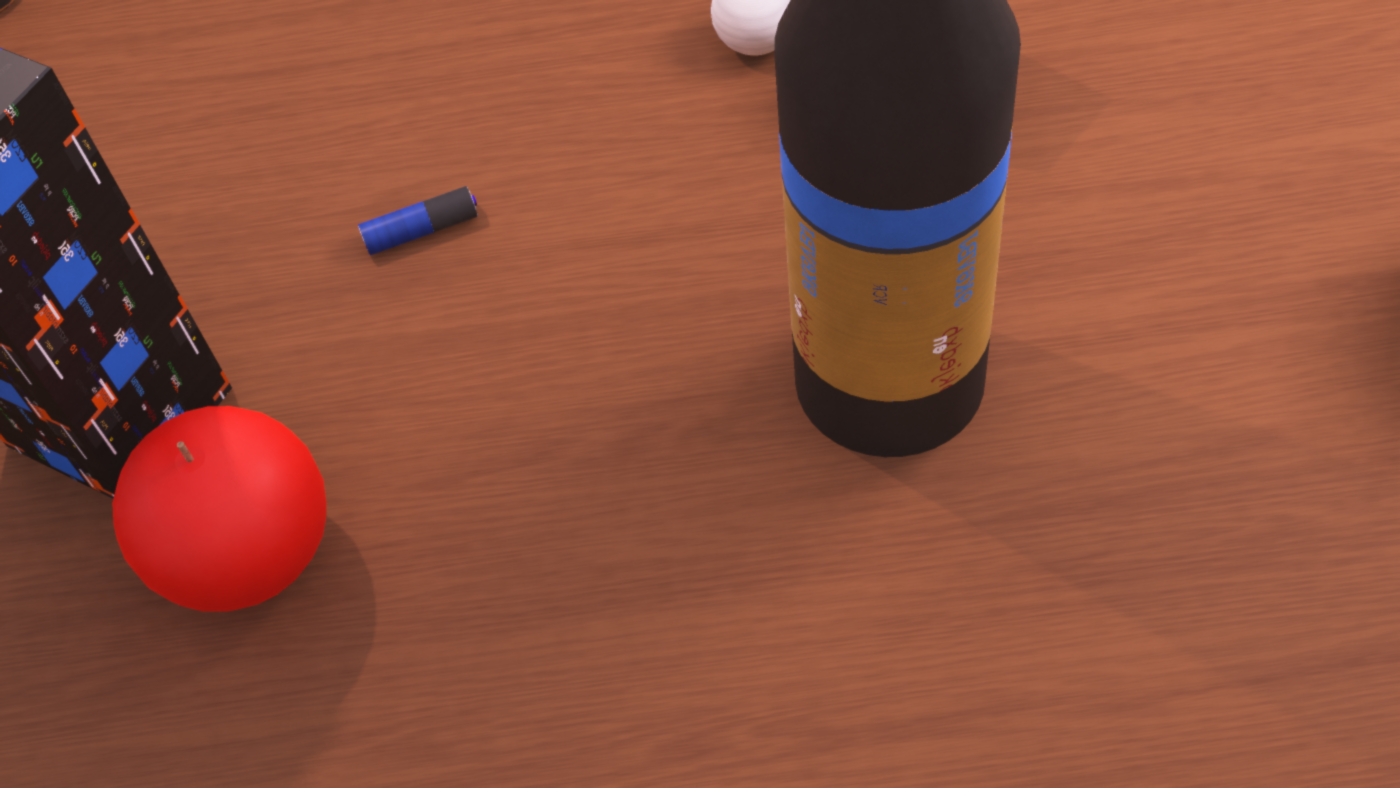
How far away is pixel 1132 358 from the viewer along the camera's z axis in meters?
0.674

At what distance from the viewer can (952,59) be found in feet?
1.619

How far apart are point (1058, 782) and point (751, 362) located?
0.208 m

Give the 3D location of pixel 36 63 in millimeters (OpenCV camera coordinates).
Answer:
(-214, -107, 546)

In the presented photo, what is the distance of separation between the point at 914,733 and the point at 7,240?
35.0 cm

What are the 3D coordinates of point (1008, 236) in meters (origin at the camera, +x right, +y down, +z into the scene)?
(0.130, -0.066, 0.713)

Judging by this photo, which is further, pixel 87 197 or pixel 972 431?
pixel 972 431

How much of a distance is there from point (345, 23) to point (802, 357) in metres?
0.321

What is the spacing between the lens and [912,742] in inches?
23.37

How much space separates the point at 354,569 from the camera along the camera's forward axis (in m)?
0.650

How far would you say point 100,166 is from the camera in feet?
1.912

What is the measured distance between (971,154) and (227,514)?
284 mm

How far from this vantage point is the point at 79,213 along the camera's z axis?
582mm

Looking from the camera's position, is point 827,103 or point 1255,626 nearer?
point 827,103

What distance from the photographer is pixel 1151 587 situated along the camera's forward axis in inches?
24.35

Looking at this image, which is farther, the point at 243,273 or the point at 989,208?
the point at 243,273

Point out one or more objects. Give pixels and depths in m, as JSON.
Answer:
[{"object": "battery", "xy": [418, 220], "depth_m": 0.728}]

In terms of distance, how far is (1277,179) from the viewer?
0.718 m
